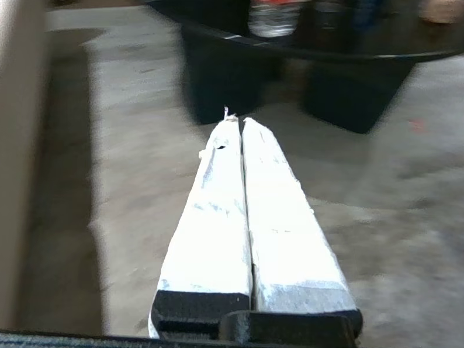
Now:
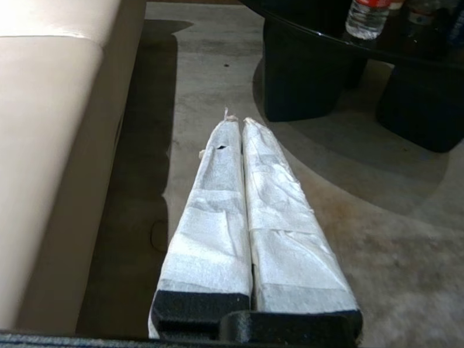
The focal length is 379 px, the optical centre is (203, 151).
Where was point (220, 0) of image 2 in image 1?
[134, 2]
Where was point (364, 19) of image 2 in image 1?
[273, 16]
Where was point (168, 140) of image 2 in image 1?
[88, 163]
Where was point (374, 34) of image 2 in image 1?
[287, 30]
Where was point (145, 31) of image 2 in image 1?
[56, 43]
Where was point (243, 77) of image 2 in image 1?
[167, 81]
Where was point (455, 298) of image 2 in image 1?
[394, 278]
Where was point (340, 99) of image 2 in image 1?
[265, 93]
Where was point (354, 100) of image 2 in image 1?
[278, 92]
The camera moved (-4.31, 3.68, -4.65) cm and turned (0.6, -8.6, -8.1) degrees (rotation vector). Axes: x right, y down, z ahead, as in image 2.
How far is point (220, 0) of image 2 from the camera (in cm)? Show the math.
Same point in image 1: (134, 2)
Lens distortion: small
Without the rotation = (134, 2) rotated by (-0.6, 8.6, 8.1) degrees = (213, 4)
Disparity in x = 213 − 220 = -7 px, too small to triangulate
Estimated depth ≈ 188.6 cm
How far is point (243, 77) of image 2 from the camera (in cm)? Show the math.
Same point in image 1: (167, 81)
Lens distortion: small
Without the rotation = (167, 81) rotated by (-0.6, 8.6, 8.1) degrees = (234, 85)
Disparity in x = 234 − 243 = -9 px, too small to triangulate
Estimated depth ≈ 138.1 cm
